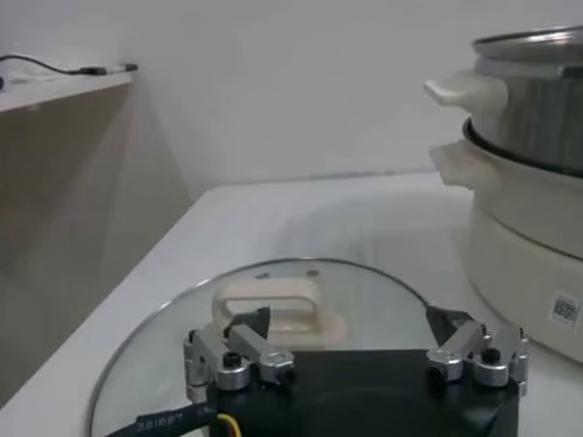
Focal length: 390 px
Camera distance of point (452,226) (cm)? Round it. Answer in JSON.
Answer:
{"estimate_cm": 49}
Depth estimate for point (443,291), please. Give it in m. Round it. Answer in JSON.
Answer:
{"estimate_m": 0.37}
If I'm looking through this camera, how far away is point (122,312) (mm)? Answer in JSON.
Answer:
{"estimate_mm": 421}
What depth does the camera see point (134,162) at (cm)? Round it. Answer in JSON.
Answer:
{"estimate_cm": 74}
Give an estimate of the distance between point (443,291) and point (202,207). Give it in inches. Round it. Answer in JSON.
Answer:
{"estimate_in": 16}
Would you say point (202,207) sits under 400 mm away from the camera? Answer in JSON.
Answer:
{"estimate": false}
